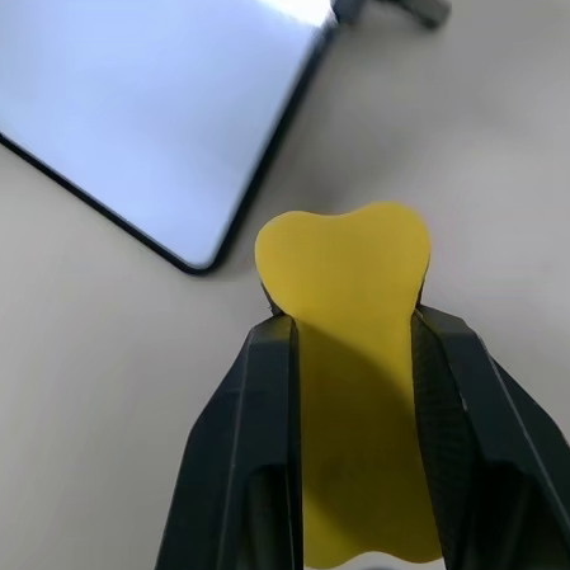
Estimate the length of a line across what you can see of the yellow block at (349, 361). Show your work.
Real size ≈ 6.2 cm
Edges: (340, 216), (362, 551)
Apparent size = sqrt((362 - 340)^2 + (551 - 216)^2) = 336 px
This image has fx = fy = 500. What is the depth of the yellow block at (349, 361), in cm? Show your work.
Depth = focal length * real size / apparent size = 500 * 6.2 / 336 = 9.2 cm
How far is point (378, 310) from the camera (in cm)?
9.4
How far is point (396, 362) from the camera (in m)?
0.093
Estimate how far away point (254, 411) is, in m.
0.066
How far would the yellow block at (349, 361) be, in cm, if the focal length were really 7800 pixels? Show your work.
Depth = focal length * real size / apparent size = 7800 * 6.2 / 336 = 143.9 cm
